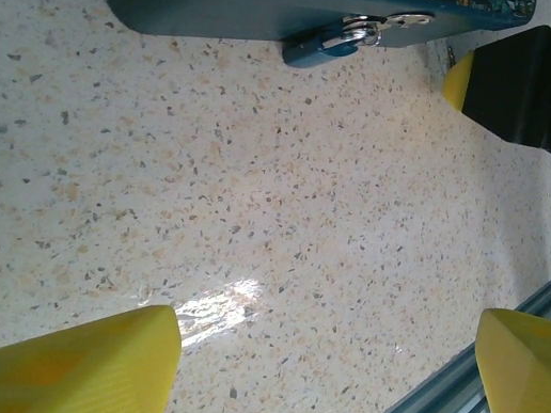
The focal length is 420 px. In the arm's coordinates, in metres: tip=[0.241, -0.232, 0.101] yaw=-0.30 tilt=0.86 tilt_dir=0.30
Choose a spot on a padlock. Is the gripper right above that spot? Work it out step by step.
Padlock: at (324, 43)
Going straight down, the gripper lands at: (166, 259)
Gap right in the image ≈ 0.056 m
Gap up in the image ≈ 0.086 m
Image right, in the arm's axes = (cos(yaw), sin(yaw)) = (cos(-0.30), sin(-0.30)) = (0.955, -0.296)
Image up, in the arm's axes = (-sin(yaw), cos(yaw)) = (0.296, 0.955)
Move = gap right * image right + gap up * image up = 0.056 * (0.955, -0.296) + 0.086 * (0.296, 0.955) = (0.079, 0.066) m
Goal = tip + move = (0.241, -0.232) + (0.079, 0.066) = (0.320, -0.166) m
Distance to move = sqrt(0.079^2 + 0.066^2) = 0.103 m
Lined up (within 0.02 m)? 0.103 >= 0.02, so no
